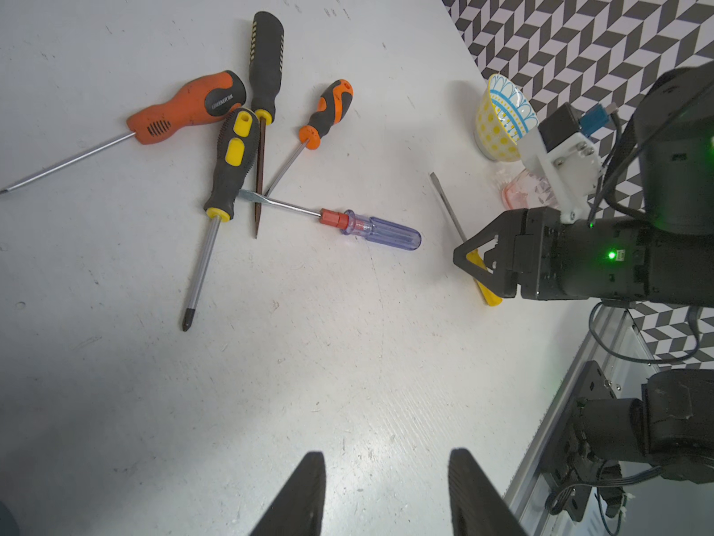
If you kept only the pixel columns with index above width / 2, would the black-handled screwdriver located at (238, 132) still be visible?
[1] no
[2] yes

[1] no

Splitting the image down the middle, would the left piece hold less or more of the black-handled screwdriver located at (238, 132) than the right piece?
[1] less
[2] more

[2] more

